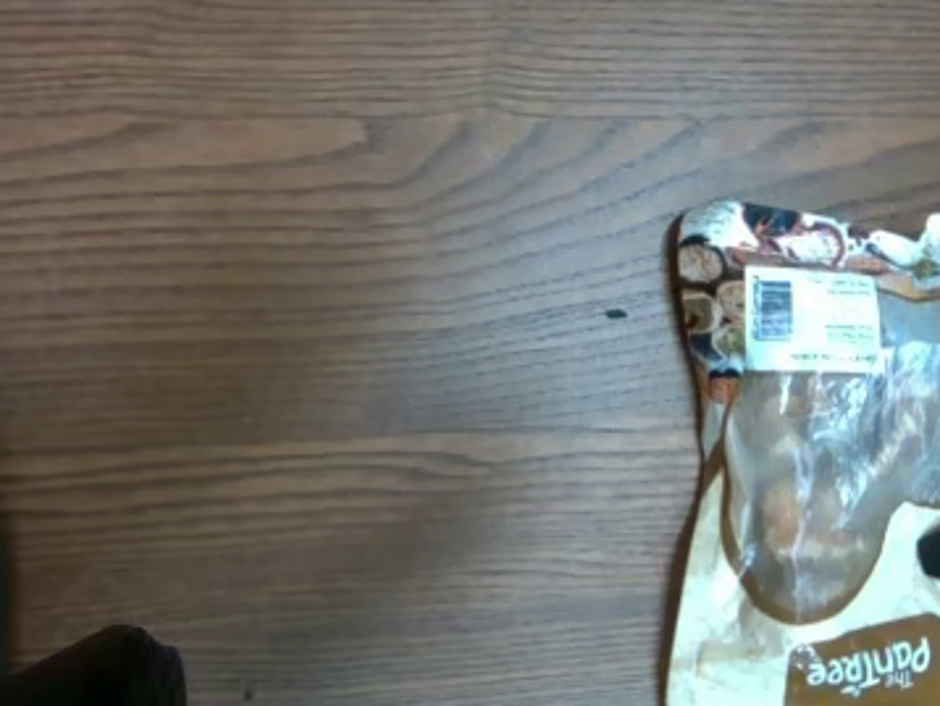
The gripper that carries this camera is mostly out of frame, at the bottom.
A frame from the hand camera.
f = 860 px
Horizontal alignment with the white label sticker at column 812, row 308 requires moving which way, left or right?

right

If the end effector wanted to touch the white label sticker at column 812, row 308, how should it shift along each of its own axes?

90 mm right; 49 mm down; 238 mm forward

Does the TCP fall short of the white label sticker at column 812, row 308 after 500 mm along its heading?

no

